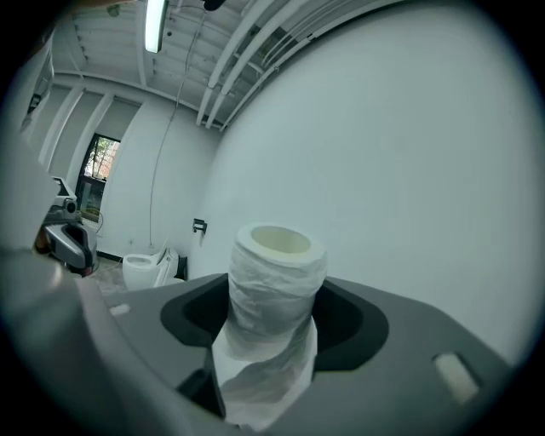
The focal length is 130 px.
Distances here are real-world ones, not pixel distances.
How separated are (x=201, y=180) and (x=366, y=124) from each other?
91.33 inches

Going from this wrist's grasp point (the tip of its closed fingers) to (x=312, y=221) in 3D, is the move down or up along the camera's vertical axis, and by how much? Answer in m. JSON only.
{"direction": "up", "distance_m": 0.040}

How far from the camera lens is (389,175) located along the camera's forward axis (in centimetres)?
16.7

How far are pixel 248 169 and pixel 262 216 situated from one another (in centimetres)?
33.8

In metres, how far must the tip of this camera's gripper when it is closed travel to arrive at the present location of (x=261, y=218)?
0.33

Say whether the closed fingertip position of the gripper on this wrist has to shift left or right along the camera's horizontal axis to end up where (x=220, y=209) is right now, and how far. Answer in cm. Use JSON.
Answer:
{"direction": "left", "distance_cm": 34.9}

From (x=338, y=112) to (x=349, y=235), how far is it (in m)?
0.33

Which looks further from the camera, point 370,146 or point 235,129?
point 235,129

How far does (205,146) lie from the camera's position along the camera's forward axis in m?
1.95

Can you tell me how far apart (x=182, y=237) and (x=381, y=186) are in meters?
2.44

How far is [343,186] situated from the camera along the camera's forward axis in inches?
9.16

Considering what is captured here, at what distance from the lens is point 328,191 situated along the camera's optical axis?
25.8 cm

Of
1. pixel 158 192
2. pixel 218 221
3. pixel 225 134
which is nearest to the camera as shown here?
pixel 218 221

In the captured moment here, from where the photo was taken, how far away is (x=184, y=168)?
180.3 centimetres

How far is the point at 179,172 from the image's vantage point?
5.788ft

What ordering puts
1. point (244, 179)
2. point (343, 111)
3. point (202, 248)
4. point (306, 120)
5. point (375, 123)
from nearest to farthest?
1. point (375, 123)
2. point (343, 111)
3. point (306, 120)
4. point (244, 179)
5. point (202, 248)

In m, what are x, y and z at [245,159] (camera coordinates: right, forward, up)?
(-0.161, 0.704, 0.325)

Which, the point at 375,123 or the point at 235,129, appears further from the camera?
the point at 235,129

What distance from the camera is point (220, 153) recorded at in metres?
1.52

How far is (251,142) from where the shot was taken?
2.345ft

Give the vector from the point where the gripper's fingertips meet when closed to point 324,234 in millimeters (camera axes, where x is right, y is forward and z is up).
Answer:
(106, 135, 16)

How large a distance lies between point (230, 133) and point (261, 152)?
1.36 metres

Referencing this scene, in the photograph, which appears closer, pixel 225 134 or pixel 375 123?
pixel 375 123

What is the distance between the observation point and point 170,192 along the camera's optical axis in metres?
1.72

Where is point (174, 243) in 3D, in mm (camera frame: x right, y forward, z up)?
(-1630, 1805, -456)

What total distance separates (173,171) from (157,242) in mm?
1169

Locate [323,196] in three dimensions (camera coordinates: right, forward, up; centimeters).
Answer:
(10.7, 26.5, 4.2)
